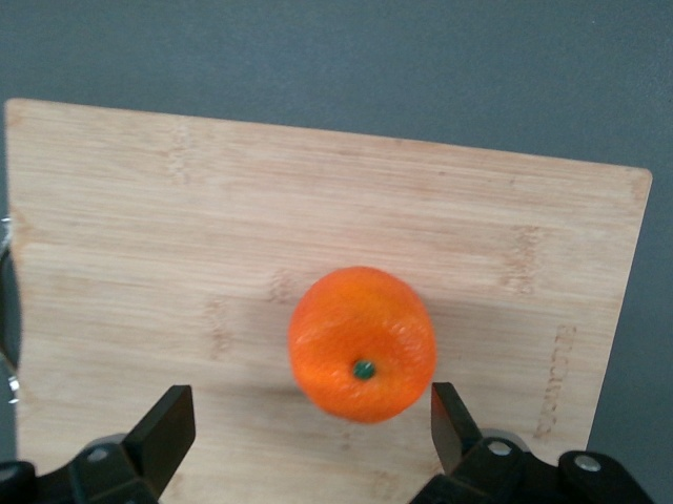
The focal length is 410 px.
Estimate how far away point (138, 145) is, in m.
0.209
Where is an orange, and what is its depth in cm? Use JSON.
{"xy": [361, 333], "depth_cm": 16.6}
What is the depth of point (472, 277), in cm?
21.2
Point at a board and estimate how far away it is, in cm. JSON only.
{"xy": [174, 235], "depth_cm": 21.6}
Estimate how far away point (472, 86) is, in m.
0.208
